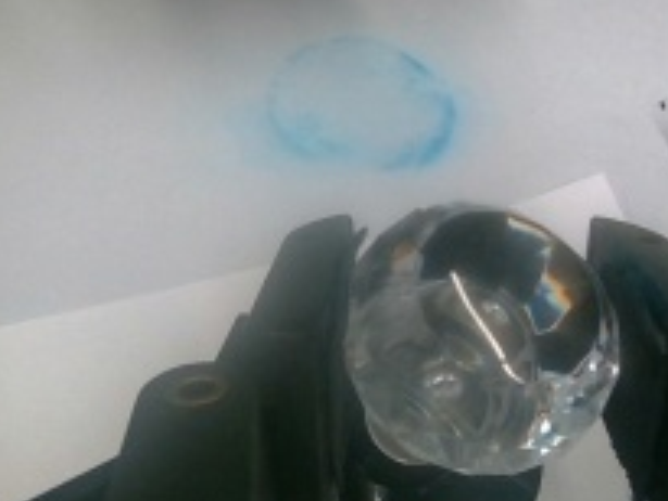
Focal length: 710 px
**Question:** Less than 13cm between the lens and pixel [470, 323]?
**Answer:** yes

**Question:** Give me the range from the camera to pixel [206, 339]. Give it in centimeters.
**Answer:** 15.1cm

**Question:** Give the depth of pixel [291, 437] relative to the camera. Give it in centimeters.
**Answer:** 7.9cm

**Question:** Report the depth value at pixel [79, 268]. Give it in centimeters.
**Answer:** 16.0cm

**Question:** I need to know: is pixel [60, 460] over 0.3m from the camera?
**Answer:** no

